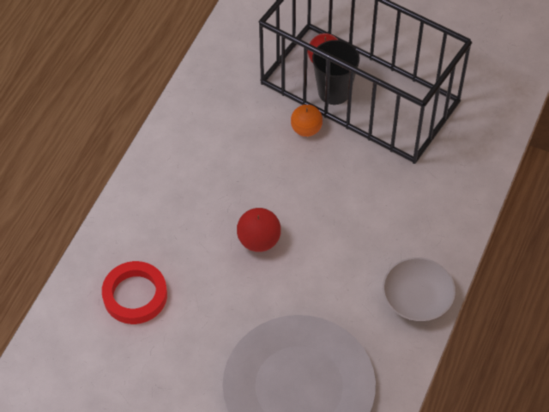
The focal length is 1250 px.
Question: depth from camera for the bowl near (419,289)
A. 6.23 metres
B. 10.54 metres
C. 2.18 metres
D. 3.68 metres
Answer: C

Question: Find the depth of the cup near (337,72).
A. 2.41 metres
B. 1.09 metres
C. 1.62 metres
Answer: A

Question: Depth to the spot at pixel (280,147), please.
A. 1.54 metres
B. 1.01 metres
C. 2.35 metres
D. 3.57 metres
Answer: C

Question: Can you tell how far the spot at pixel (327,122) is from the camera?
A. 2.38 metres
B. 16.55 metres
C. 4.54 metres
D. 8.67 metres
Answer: A

